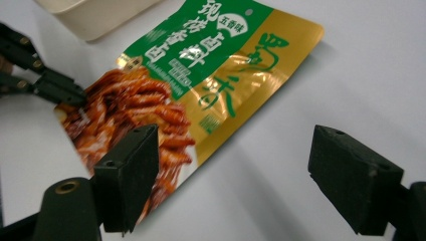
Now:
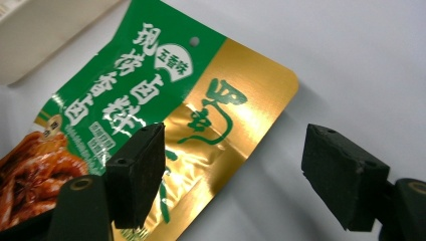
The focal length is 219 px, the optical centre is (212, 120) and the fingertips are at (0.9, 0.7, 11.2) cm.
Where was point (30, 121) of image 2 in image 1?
[108, 64]
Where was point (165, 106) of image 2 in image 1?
[227, 52]
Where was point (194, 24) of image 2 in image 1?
[248, 1]
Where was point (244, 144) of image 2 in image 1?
[287, 69]
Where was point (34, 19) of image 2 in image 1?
out of view
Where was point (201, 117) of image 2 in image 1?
[255, 57]
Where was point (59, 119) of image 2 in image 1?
[140, 59]
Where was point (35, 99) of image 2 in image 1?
[113, 50]
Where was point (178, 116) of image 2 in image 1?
[238, 57]
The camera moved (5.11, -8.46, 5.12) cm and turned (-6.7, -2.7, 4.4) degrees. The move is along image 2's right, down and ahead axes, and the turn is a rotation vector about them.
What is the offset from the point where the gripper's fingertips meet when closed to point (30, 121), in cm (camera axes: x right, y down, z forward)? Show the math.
In image 1: (108, 64)
Lens distortion: small
With the camera's turn undone = (108, 64) rotated by (6.7, 2.7, -4.4) degrees = (112, 45)
Disparity in x = 112 - 30 = 82 px
Pixels from centre = 112 - 212 = -100 px
Depth = (focal length * move right - pixels from centre * move ahead) / disparity = (219 * 5.11 - (-100) * 5.12) / 82 = (1119.09 - (-512)) / 82 = 1631.09 / 82 = 19.9 cm
Right of the camera ~ -16.7 cm
Down from the camera ~ 0.1 cm
From the fingertips = (right, down, depth) - fingertips = (-16.7, 0.1, 19.9) - (0.9, 0.7, 11.2) = (-17.6, -0.6, 8.7) cm
Between the fingers? no
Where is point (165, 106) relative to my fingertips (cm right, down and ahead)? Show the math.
In image 1: (227, 52)
Lens distortion: small
With the camera's turn undone = (227, 52) rotated by (6.7, 2.7, -4.4) degrees = (232, 21)
Disparity in y = 21 - 106 = -85 px
Pixels from centre = 21 - 120 = -99 px
Depth = (focal length * move down - pixels from centre * move ahead) / disparity = (219 * (-8.46) - (-99) * 5.12) / (-85) = (-1852.74 - (-506.88)) / (-85) = -1345.86 / (-85) = 15.8 cm
Right of the camera = (x - centre x) * depth / focal length = (165 - 212) * 15.8 / 219 = -3.4 cm
Down from the camera = (y - centre y) * depth / focal length = (106 - 120) * 15.8 / 219 = -1.0 cm
From the fingertips = (right, down, depth) - fingertips = (-3.4, -1.0, 15.8) - (0.9, 0.7, 11.2) = (-4.3, -1.7, 4.6) cm
Between the fingers? no
